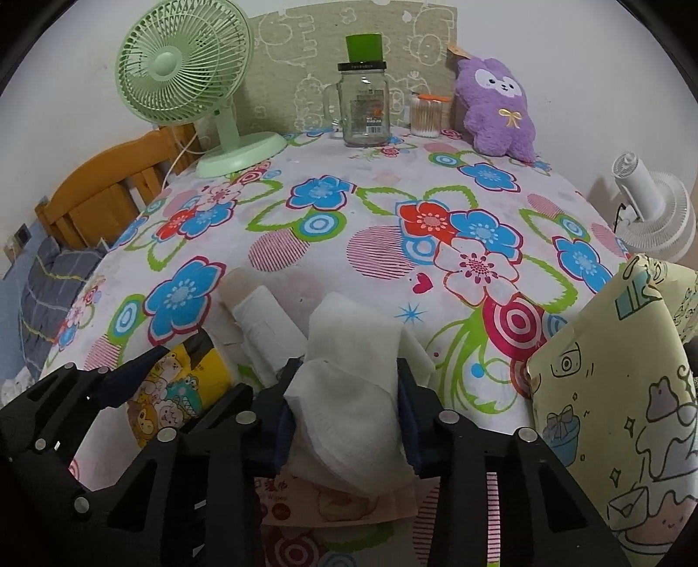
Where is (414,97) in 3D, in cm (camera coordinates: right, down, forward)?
(11.5, -34.1, 35.0)

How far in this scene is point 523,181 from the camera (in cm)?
28.3

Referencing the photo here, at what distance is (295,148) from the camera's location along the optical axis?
39.7 centimetres

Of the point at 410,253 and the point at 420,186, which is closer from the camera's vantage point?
the point at 410,253

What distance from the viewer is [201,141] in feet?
1.545

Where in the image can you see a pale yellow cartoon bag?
(619, 393)

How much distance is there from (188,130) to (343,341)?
60.6cm

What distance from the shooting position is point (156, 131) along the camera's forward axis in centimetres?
40.3

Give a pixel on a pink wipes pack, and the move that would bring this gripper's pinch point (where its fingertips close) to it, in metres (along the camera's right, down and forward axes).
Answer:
(331, 501), offset (-0.008, 0.052, -0.036)

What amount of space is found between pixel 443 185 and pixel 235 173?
30.1 centimetres

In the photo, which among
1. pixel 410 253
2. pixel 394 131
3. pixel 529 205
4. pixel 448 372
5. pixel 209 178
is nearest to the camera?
pixel 448 372

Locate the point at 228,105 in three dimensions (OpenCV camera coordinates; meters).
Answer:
(-0.194, -0.317, 0.324)

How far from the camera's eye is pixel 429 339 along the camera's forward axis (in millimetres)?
153

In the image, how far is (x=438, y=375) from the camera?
0.453 feet

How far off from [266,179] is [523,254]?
0.314m

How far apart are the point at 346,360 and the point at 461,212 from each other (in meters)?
0.206

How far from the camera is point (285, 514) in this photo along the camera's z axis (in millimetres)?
90

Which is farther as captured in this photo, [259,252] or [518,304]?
[259,252]

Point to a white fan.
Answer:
(654, 209)

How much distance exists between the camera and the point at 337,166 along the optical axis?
32.2 cm
